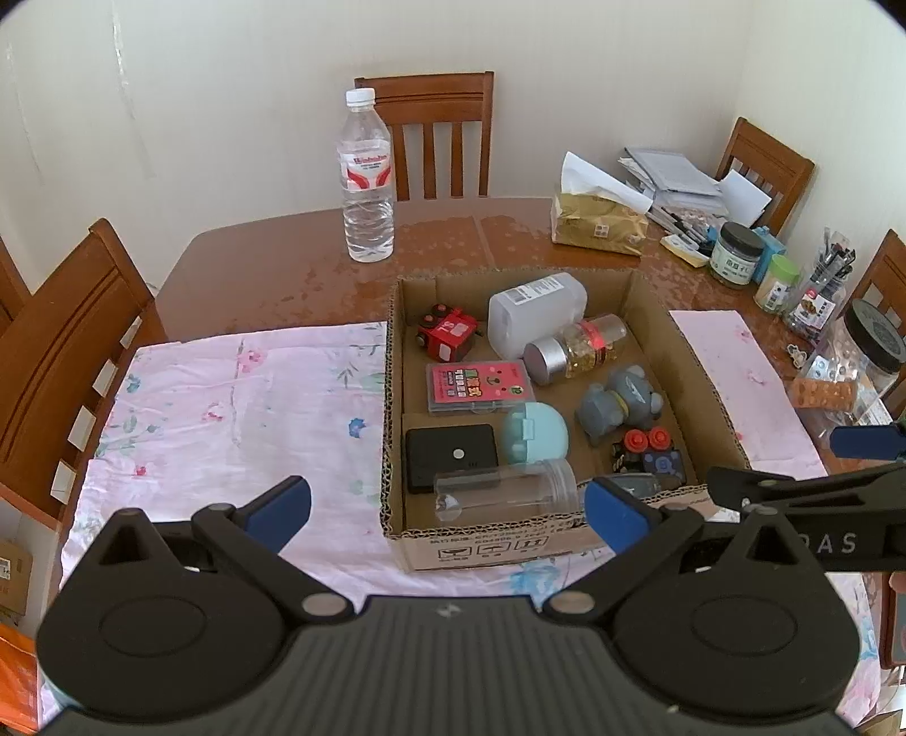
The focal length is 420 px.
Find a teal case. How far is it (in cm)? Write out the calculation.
Position in the image: (535, 433)
Edge pixels: (501, 437), (566, 426)
Span in pixels = √((566 − 501)² + (437 − 426)²) = 66 px
Real span ≈ 5.1 cm
Distance from the camera = focal length × real span / span in pixels = 420 × 5.1 / 66 = 32.5 cm
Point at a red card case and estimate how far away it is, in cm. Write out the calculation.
Position in the image: (479, 388)
Edge pixels: (428, 388), (531, 385)
Span in pixels = √((531 − 428)² + (388 − 385)²) = 103 px
Real span ≈ 8.6 cm
Distance from the camera = focal length × real span / span in pixels = 420 × 8.6 / 103 = 35.1 cm
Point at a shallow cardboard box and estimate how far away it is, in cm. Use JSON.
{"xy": [393, 419], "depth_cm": 28.6}
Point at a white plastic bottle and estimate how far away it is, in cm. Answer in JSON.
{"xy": [535, 308], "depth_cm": 34.9}
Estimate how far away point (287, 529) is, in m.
0.12
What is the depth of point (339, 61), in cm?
89.3
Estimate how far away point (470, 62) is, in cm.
94.3
